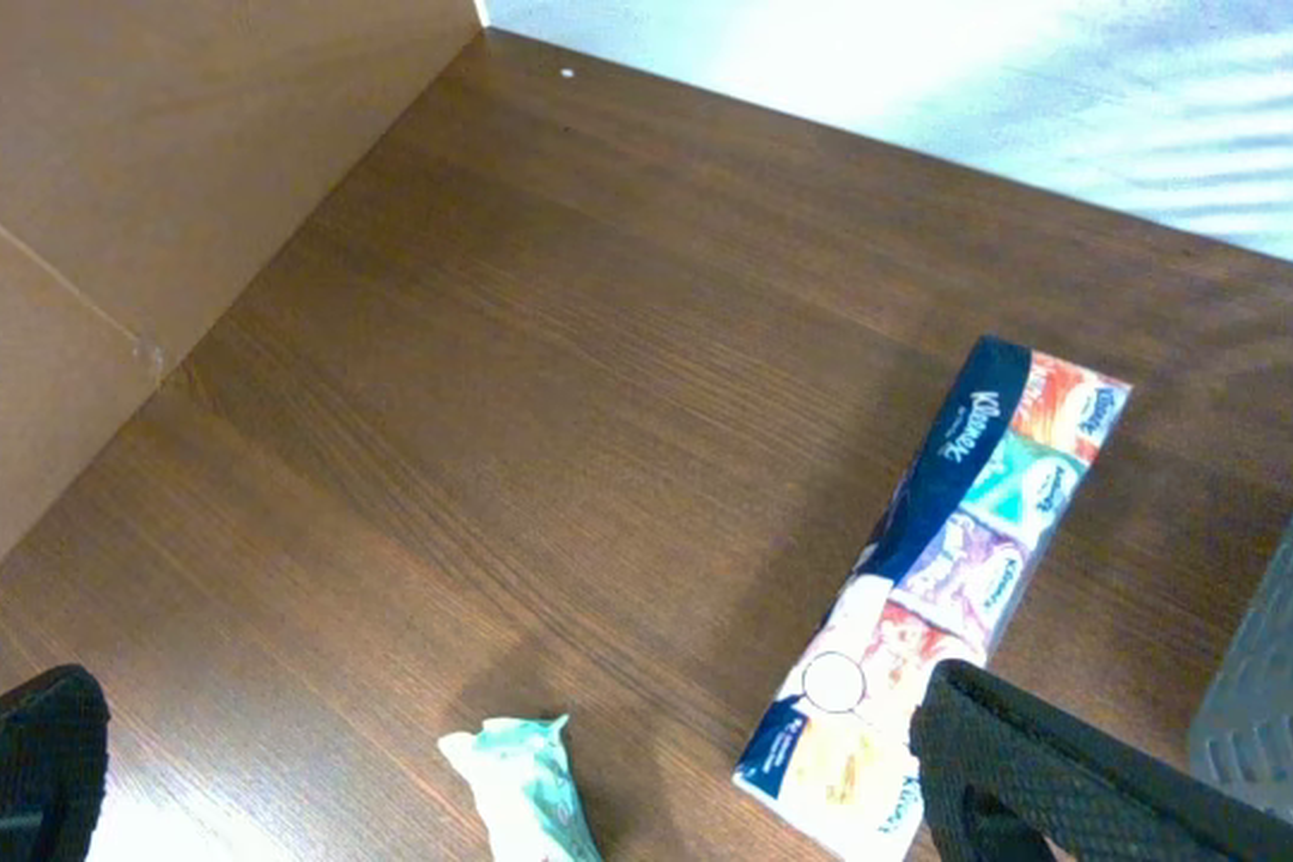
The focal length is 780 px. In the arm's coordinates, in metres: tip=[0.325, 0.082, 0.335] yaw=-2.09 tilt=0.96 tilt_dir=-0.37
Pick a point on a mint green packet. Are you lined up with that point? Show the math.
Mint green packet: pixel (508, 757)
Where the gripper would land if lowered straight down: (681, 809)
Error right in the image ≈ -0.079 m
Error up in the image ≈ 0.022 m
Image right, in the arm's axes = (cos(yaw), sin(yaw)) = (cos(-2.09), sin(-2.09)) = (-0.496, -0.868)
Image up, in the arm's axes = (-sin(yaw), cos(yaw)) = (0.868, -0.496)
Move = error right × image right + error up × image up = -0.079 × (-0.496, -0.868) + 0.022 × (0.868, -0.496) = (0.058, 0.058) m
New position = tip + move = (0.325, 0.082) + (0.058, 0.058) = (0.383, 0.140) m
Distance to move = √(0.058² + 0.058²) = 0.082 m
Lined up (within 0.02 m)? 0.082 ≥ 0.02, so no
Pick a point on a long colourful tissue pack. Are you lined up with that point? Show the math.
Long colourful tissue pack: pixel (1030, 410)
Where the gripper would land if lowered straight down: (681, 809)
Error right in the image ≈ 0.189 m
Error up in the image ≈ 0.175 m
Image right, in the arm's axes = (cos(yaw), sin(yaw)) = (cos(-2.09), sin(-2.09)) = (-0.496, -0.868)
Image up, in the arm's axes = (-sin(yaw), cos(yaw)) = (0.868, -0.496)
Move = error right × image right + error up × image up = 0.189 × (-0.496, -0.868) + 0.175 × (0.868, -0.496) = (0.058, -0.251) m
New position = tip + move = (0.325, 0.082) + (0.058, -0.251) = (0.383, -0.169) m
Distance to move = √(0.058² + (-0.251)²) = 0.258 m
Lined up (within 0.02 m)? 0.258 ≥ 0.02, so no
